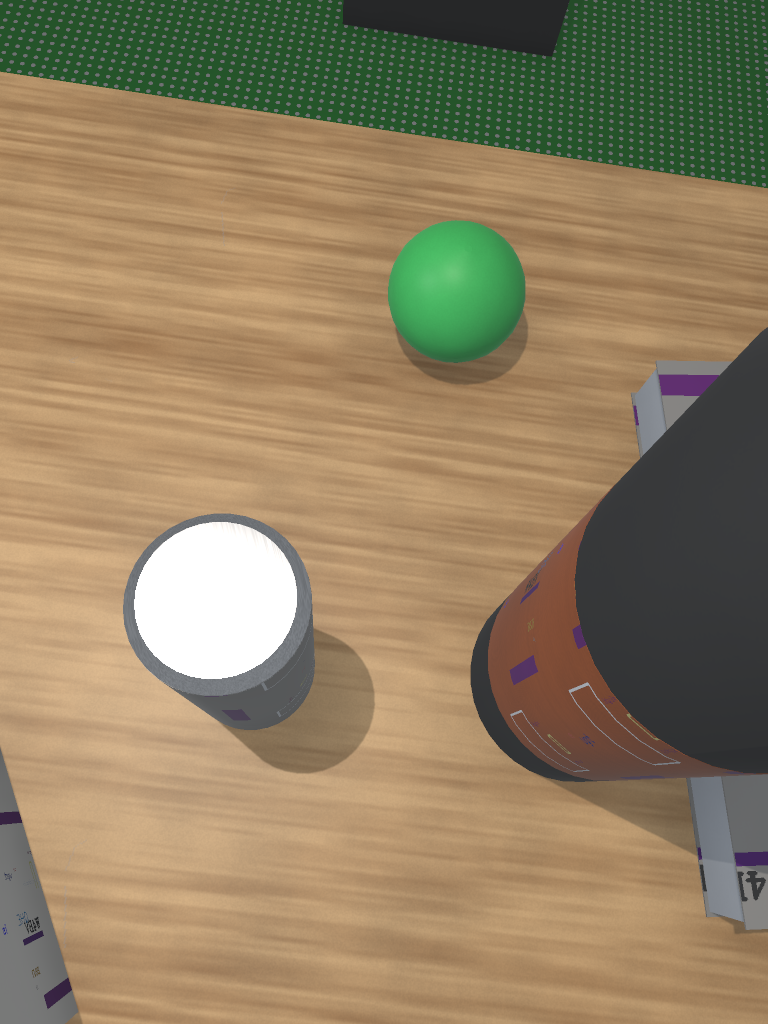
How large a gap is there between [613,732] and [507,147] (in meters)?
1.499

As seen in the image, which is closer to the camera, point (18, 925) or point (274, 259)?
point (18, 925)

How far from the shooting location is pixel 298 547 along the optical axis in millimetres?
367

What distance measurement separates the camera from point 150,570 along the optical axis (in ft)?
0.731

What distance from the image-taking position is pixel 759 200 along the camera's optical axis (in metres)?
0.458

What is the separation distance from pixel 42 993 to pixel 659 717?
237mm

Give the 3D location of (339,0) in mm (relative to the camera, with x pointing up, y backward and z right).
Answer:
(1033, -1597, -90)

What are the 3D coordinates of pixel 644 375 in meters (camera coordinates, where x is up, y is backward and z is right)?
(0.071, -0.413, 0.136)

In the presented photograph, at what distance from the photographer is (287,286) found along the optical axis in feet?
1.360

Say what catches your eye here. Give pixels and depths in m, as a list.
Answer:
- can (225, 618): 0.220 m

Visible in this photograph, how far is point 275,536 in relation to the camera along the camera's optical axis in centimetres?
23.1

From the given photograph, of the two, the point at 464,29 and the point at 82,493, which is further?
the point at 464,29

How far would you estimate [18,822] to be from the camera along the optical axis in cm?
31.5

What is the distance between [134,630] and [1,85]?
1.257 ft

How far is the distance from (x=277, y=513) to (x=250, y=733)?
10.0 centimetres

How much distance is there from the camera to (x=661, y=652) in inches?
6.53

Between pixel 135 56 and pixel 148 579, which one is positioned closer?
pixel 148 579

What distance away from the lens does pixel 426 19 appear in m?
1.541
